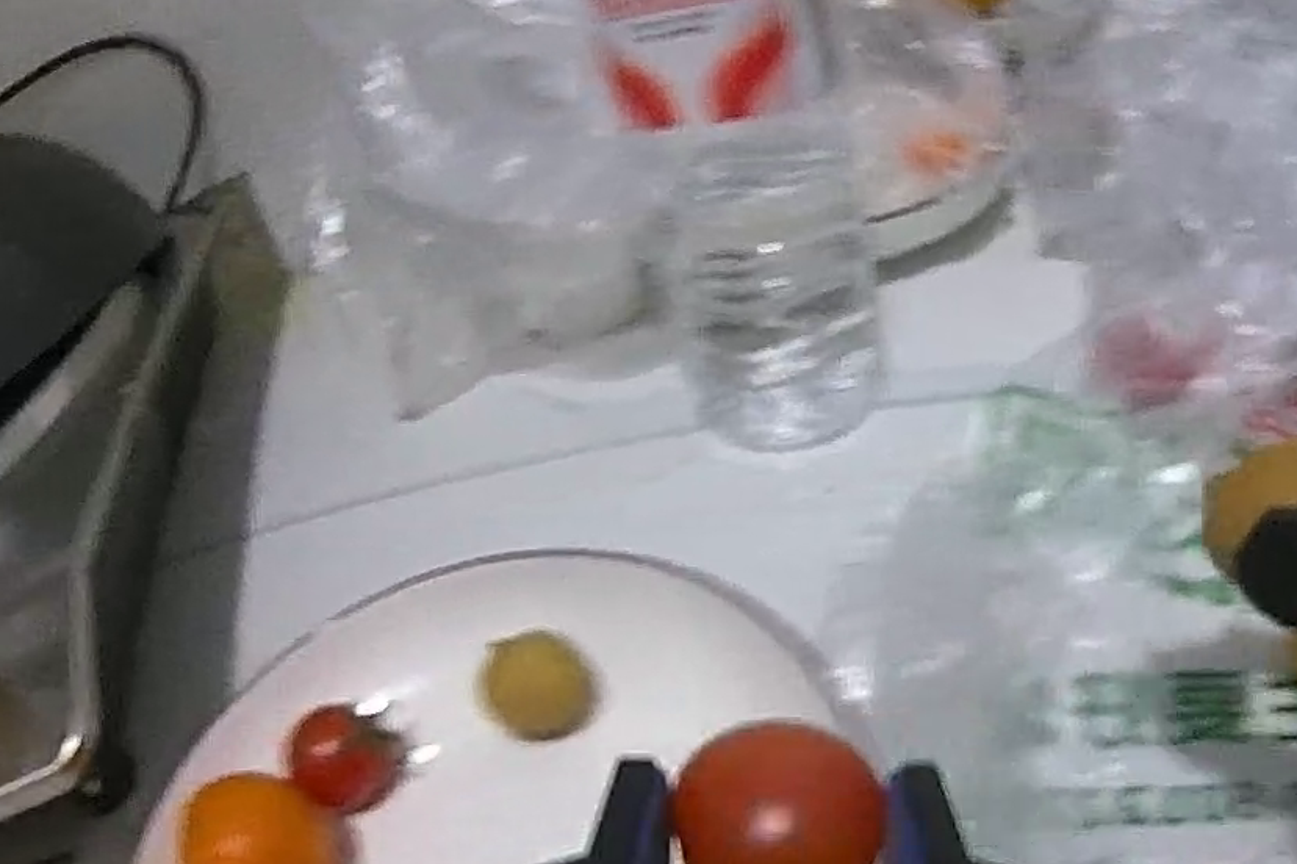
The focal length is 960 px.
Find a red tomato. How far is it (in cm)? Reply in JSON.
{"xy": [778, 824], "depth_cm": 11.1}
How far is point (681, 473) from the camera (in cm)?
30.6
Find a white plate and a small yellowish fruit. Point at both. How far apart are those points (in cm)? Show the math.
White plate: pixel (621, 592), depth ≈ 22.7 cm
Small yellowish fruit: pixel (537, 686), depth ≈ 21.1 cm
Offset across the image ≈ 2.7 cm
Depth offset = 22.7 - 21.1 = 1.6 cm
Straight-line distance = √(offset across the image² + depth offset²) = √(2.7² + 1.6²) = 3.1 cm
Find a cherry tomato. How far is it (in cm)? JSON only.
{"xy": [341, 755], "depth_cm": 20.8}
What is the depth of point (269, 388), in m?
0.416
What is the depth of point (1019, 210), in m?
0.398
